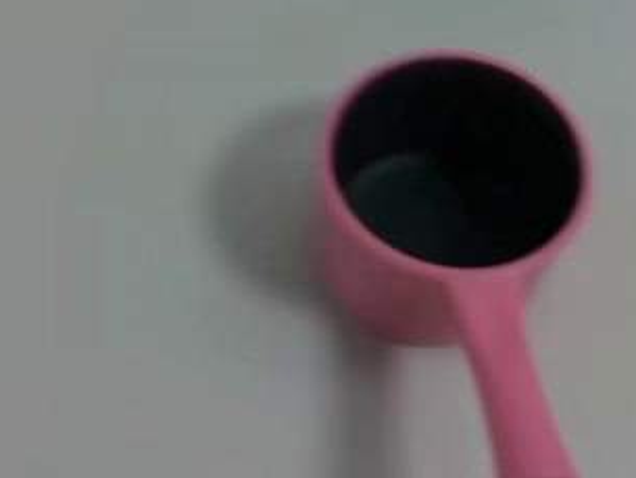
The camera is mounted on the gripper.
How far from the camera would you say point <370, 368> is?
~401 mm
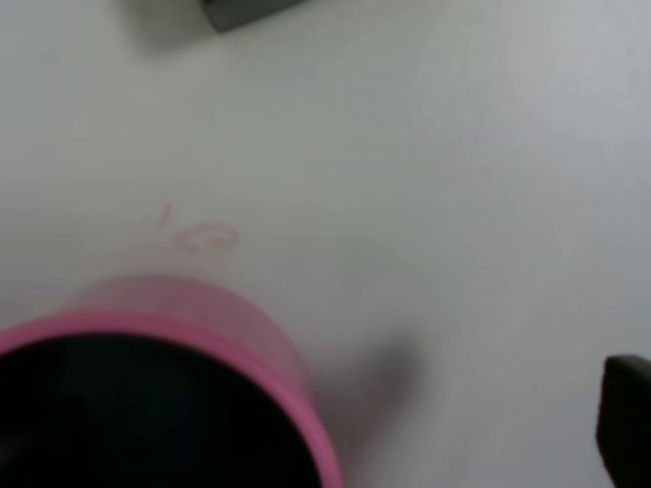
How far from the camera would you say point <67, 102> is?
~176 mm
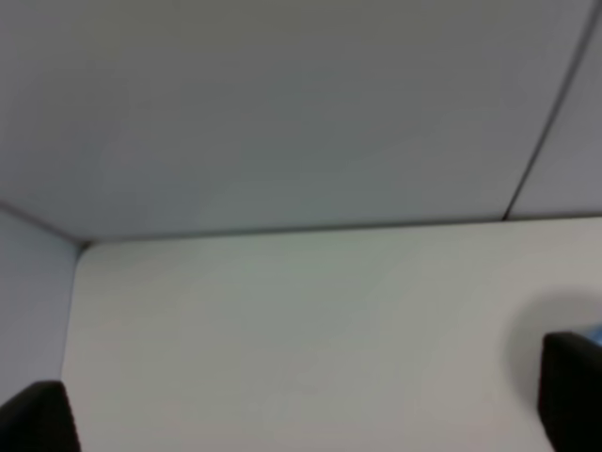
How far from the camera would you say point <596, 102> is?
~327 mm
